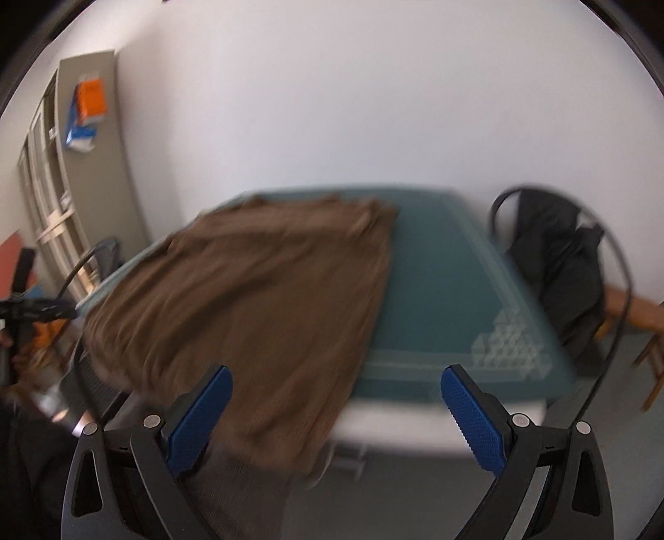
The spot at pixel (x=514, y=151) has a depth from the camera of 637 millimetres.
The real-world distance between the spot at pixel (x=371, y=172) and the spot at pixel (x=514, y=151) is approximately 547 millimetres.
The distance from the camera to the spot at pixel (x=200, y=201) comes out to 1009 millimetres.
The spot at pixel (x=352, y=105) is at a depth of 688 millimetres.
